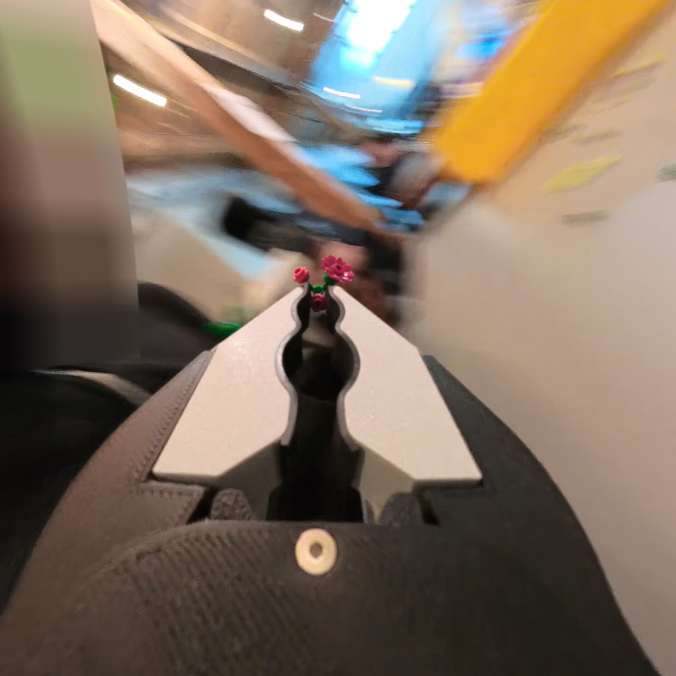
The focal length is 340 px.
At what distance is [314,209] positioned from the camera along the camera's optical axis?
2.017 meters

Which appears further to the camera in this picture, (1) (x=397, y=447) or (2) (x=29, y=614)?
(1) (x=397, y=447)

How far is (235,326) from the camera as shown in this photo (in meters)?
0.208

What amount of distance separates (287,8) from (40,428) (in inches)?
249.97

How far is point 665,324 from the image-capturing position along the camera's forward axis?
13.7cm

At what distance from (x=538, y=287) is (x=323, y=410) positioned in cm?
17.7

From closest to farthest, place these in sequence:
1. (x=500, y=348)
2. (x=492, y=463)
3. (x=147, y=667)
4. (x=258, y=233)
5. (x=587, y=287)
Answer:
(x=147, y=667) → (x=492, y=463) → (x=587, y=287) → (x=500, y=348) → (x=258, y=233)

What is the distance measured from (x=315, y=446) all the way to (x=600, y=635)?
0.690 ft

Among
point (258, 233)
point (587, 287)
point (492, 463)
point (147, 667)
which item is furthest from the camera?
point (258, 233)

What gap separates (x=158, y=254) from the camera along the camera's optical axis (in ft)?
13.820

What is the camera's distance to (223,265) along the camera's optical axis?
4.246m

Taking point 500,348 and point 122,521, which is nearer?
point 122,521

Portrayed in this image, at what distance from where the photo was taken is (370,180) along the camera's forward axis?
2457 mm

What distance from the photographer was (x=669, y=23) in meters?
0.311

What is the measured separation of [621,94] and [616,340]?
0.293m

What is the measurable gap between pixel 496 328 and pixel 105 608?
23.0cm

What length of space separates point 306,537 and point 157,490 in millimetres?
29

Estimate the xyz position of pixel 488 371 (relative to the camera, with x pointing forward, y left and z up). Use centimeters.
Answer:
(20.7, -8.7, -1.8)

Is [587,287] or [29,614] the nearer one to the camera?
[29,614]

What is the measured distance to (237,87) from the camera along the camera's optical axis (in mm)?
4646

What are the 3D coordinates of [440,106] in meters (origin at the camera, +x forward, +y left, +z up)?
(2.621, -0.801, 1.849)

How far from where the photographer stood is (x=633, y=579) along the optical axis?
0.101m

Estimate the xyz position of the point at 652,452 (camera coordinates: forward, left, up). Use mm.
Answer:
(115, -97, -35)
